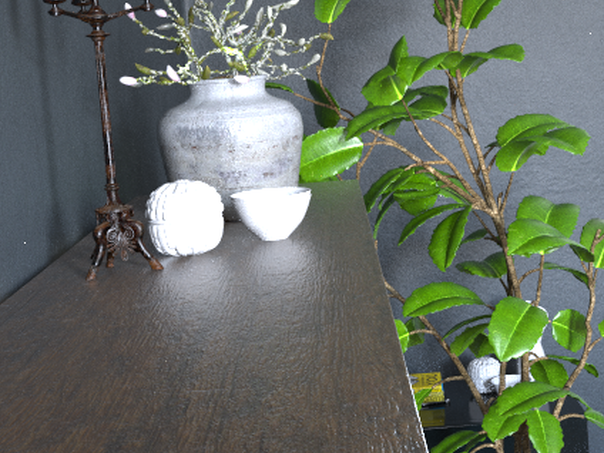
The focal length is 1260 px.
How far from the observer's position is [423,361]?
3982 mm

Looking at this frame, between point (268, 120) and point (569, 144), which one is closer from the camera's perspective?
point (268, 120)

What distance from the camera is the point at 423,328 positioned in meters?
3.26

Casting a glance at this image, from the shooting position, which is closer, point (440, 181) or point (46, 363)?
point (46, 363)

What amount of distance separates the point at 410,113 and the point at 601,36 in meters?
1.32

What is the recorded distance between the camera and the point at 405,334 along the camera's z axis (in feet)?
9.57

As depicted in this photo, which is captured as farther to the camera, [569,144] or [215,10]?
[215,10]

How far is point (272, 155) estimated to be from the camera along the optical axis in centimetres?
206

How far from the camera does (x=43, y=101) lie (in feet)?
6.25

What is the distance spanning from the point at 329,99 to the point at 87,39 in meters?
0.74

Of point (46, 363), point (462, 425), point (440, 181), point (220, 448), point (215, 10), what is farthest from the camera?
point (215, 10)

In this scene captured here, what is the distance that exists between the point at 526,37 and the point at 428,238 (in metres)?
0.69

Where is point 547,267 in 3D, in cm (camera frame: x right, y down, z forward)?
(57, 10, 293)

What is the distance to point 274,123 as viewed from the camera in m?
2.05

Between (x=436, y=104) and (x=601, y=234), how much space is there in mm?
497

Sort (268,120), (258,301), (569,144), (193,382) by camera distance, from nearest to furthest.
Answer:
(193,382) < (258,301) < (268,120) < (569,144)

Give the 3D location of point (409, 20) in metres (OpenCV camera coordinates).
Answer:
(0.33, -0.63, 3.83)

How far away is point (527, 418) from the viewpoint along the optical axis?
2785 millimetres

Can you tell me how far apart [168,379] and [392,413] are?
9.5 inches

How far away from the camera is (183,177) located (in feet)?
6.80

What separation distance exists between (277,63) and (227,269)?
2301mm

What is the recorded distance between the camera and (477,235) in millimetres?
2977

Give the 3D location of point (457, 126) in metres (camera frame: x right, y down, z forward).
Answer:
(0.35, -0.23, 2.85)
